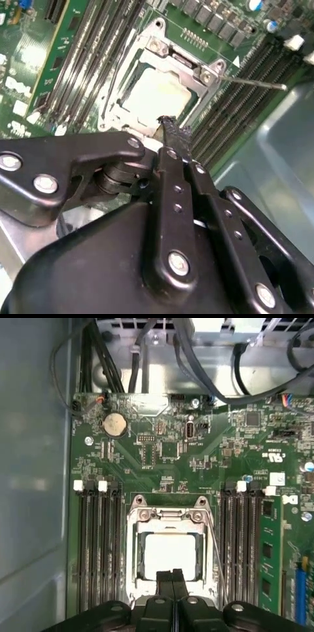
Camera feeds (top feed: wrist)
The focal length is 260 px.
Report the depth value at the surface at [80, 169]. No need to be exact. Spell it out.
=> Nine centimetres
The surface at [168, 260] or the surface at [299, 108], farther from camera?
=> The surface at [299, 108]
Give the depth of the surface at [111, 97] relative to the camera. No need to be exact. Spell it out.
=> Twenty-one centimetres
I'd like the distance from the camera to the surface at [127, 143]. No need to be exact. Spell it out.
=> Eleven centimetres
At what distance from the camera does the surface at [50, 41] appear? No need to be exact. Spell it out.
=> Nineteen centimetres
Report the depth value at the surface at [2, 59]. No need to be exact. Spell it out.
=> Nineteen centimetres
